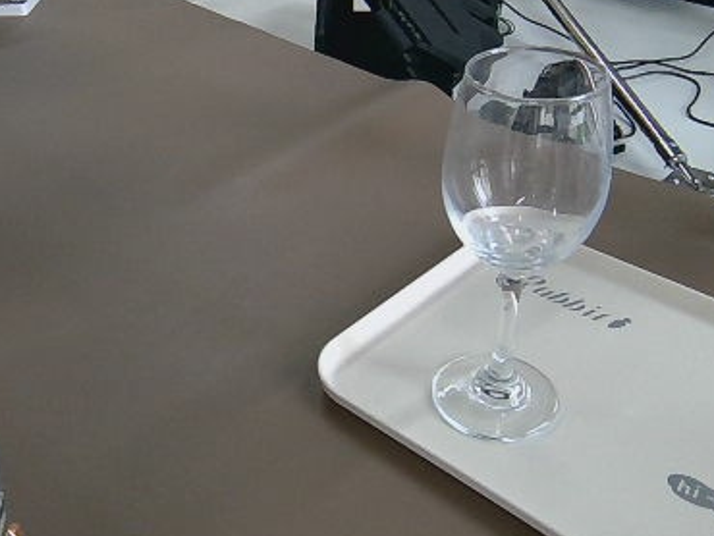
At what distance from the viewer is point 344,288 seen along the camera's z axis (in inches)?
23.58

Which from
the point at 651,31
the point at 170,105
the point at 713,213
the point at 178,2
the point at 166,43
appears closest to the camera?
the point at 713,213

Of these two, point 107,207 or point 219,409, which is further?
point 107,207

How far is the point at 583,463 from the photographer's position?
47.7 centimetres

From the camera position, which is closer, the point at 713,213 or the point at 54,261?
the point at 54,261

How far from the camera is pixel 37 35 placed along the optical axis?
0.980 meters

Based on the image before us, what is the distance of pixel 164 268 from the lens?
61.6cm

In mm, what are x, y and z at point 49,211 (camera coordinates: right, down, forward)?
(-240, -44, 677)

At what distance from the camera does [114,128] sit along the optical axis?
2.596 ft

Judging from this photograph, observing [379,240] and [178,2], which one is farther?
[178,2]

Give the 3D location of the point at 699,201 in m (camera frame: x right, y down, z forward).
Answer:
(0.254, -0.050, 0.687)

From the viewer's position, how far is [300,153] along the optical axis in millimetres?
753

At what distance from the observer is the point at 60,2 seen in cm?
107.1

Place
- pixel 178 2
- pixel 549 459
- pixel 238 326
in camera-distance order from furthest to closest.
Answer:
1. pixel 178 2
2. pixel 238 326
3. pixel 549 459

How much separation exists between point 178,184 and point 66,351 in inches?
8.25

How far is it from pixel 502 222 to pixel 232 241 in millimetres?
278

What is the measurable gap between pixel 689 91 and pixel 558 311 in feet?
2.140

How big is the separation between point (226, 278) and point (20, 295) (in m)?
0.140

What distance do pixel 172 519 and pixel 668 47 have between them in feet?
3.390

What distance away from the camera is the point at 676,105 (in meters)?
1.087

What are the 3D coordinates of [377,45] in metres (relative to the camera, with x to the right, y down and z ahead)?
(0.021, -0.237, 0.945)

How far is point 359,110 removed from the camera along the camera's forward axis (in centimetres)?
81.9

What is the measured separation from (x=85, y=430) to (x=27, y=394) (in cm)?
5.0
